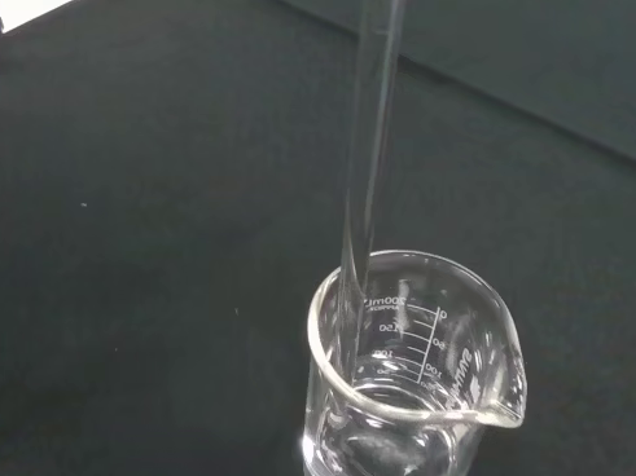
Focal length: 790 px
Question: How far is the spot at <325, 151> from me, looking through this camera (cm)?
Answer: 46.3cm.

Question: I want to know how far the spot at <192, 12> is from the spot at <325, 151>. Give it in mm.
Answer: Close to 173mm.

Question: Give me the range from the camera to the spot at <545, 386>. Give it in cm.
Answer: 35.9cm or so.

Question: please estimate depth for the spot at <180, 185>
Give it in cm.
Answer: 43.6cm or so.

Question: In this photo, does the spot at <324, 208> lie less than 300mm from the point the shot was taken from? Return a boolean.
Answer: False

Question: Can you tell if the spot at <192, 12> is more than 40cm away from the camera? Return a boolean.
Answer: True

